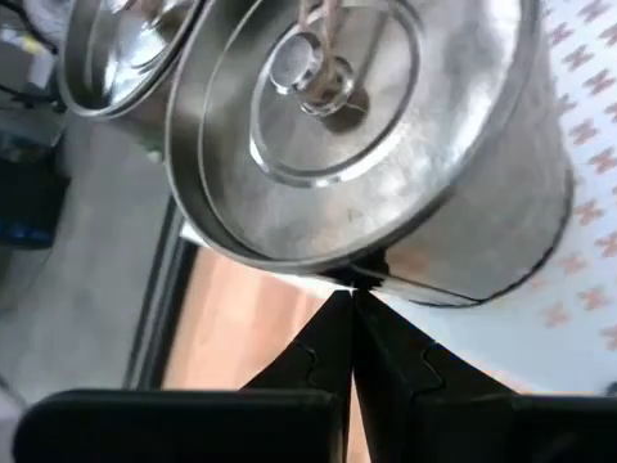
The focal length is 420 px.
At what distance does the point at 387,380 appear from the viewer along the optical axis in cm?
6.9

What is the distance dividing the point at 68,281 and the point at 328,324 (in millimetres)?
2626

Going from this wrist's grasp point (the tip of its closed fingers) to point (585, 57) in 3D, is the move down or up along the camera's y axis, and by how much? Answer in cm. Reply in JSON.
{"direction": "up", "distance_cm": 10.7}

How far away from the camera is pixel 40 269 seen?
8.278 feet

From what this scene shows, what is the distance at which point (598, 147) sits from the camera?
0.637 ft

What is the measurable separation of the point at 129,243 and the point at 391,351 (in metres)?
2.204

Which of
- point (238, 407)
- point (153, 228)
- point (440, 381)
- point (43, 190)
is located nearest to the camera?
point (238, 407)

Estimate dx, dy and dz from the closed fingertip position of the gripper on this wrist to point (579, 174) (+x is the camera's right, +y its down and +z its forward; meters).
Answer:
(0.119, -0.047, 0.088)

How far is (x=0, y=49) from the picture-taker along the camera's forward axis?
2753 millimetres

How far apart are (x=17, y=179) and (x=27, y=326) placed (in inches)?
34.39

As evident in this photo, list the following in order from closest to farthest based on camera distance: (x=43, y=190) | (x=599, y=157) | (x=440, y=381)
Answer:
(x=440, y=381), (x=599, y=157), (x=43, y=190)

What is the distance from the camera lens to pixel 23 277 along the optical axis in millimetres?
2629

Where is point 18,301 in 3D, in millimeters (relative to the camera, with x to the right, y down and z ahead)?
(-1826, 442, 2595)

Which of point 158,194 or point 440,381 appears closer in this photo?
point 440,381

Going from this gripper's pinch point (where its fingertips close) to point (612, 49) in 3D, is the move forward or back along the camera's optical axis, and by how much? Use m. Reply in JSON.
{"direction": "forward", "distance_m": 0.090}

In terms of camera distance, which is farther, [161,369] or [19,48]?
[19,48]

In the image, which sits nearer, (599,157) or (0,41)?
(599,157)

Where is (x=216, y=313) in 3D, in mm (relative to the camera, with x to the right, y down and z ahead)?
(-93, 83, 420)

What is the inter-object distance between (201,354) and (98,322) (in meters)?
1.948

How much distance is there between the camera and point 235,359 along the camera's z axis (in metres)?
0.393

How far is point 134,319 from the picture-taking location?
1930 millimetres

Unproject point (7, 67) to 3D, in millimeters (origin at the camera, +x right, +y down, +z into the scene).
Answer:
(-2013, -1093, 2763)

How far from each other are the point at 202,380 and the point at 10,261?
302.8 centimetres

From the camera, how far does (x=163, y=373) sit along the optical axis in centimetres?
44.5

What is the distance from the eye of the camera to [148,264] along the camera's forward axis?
1.960 metres

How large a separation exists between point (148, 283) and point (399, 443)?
2.025 m

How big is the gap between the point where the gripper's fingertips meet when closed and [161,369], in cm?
39.7
